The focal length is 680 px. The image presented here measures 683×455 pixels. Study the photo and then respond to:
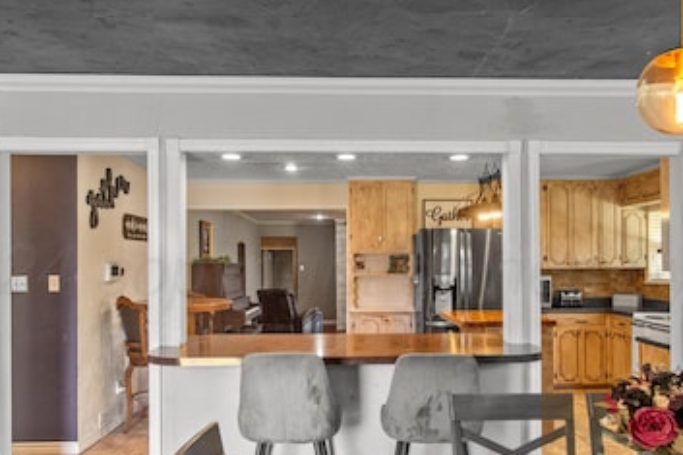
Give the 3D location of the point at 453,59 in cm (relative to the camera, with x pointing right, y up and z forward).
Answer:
(55, 82, 335)

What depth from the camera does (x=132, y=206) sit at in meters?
5.99

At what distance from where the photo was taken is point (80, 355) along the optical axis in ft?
15.9

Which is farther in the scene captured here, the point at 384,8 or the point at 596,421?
the point at 384,8

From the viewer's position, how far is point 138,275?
614 centimetres

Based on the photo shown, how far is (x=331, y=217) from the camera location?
36.8 feet

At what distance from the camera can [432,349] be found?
133 inches

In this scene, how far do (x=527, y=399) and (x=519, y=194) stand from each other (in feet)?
5.65

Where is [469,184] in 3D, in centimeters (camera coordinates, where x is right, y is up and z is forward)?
(143, 46, 752)

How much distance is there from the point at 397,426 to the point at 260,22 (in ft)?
6.02

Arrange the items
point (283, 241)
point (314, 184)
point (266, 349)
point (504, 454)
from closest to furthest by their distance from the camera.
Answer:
point (504, 454) < point (266, 349) < point (314, 184) < point (283, 241)

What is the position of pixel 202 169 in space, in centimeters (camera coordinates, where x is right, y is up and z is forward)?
(-143, 59, 708)

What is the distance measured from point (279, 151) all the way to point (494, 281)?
11.9 ft

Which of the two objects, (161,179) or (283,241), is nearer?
(161,179)

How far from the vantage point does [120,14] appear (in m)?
2.85

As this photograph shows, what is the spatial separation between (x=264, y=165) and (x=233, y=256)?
5260 mm

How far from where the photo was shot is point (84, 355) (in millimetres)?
4909

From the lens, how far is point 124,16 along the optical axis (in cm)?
288

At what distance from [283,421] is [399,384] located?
54 cm

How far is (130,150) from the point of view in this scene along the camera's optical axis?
12.2ft

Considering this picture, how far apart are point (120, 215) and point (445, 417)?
3742 millimetres

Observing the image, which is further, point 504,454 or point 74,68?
point 74,68

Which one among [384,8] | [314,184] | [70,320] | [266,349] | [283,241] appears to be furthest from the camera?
[283,241]
